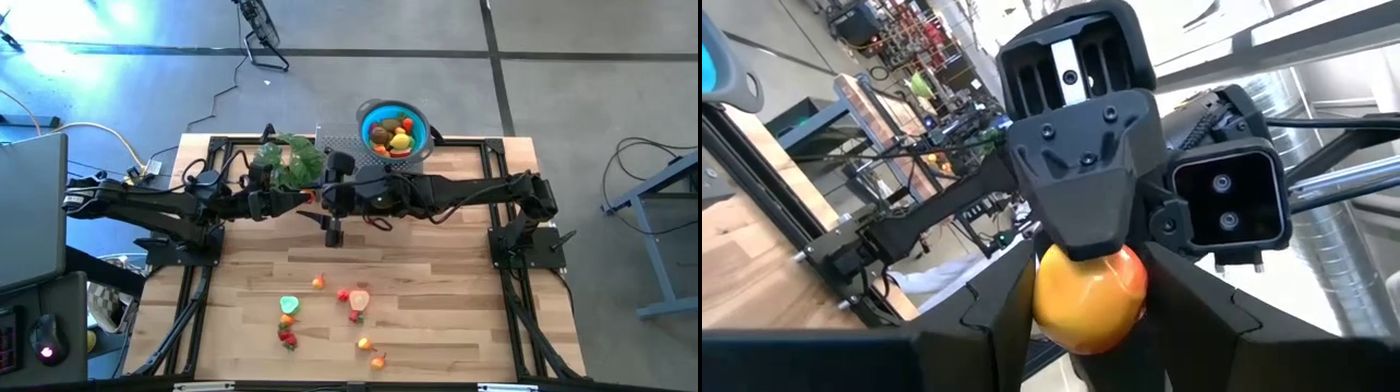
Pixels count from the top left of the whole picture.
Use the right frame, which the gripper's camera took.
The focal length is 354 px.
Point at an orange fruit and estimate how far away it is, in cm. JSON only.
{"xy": [1089, 300], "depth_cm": 8.8}
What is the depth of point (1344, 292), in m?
2.315
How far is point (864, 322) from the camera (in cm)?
62.2
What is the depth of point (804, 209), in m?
0.634
